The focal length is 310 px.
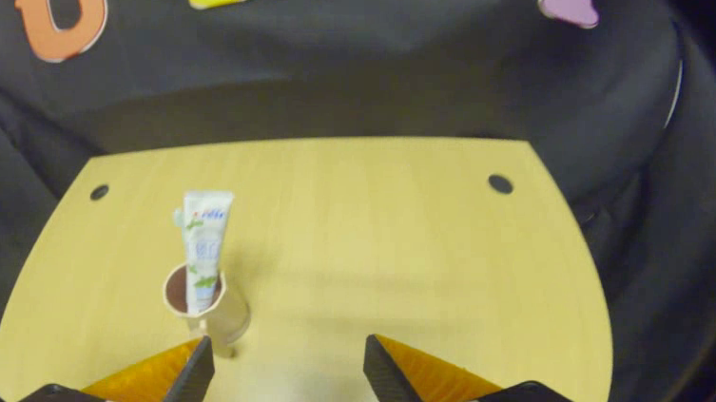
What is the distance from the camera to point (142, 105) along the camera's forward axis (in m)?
0.444

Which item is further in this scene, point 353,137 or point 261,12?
point 353,137

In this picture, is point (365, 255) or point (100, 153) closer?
point (365, 255)

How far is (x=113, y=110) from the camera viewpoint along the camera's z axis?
440 mm

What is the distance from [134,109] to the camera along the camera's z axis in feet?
1.465

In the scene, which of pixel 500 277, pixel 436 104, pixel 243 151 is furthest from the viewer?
pixel 243 151

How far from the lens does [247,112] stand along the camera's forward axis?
48.8cm

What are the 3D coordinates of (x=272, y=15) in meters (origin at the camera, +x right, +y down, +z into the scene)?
(-0.097, -0.299, 0.358)

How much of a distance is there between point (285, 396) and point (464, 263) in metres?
0.321

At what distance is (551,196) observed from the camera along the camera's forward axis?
53.7cm

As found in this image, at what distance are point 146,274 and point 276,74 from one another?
416 millimetres

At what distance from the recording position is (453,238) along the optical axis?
475mm

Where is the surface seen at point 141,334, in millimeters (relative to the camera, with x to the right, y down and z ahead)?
(-301, 215, 330)

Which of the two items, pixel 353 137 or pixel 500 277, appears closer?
pixel 500 277

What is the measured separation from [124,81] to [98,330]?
1.604 ft

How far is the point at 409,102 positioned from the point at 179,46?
37.7 centimetres

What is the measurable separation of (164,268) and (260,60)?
39.9cm

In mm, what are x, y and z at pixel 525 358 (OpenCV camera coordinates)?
(247, 225, 333)

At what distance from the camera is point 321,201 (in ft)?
1.667

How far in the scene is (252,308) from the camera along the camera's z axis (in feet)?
1.252

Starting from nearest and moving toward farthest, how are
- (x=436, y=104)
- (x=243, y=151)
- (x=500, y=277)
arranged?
(x=500, y=277) → (x=436, y=104) → (x=243, y=151)

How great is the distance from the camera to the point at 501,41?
15.36 inches

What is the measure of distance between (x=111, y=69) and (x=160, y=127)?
16.6cm
